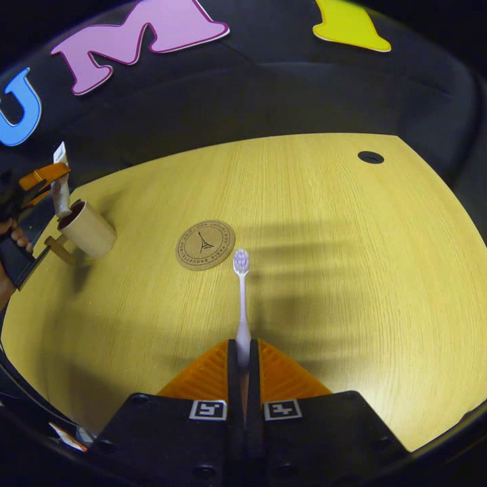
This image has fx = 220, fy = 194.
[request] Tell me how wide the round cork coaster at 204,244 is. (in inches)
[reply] roughly 3.7 inches
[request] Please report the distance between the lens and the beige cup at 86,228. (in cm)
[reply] roughly 31.3 centimetres
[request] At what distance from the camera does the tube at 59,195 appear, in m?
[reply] roughly 0.269 metres
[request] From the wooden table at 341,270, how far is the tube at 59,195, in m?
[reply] roughly 0.444 metres
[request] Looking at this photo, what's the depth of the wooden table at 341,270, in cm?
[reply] roughly 23.3 centimetres
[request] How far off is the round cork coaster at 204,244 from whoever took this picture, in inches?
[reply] roughly 12.4 inches
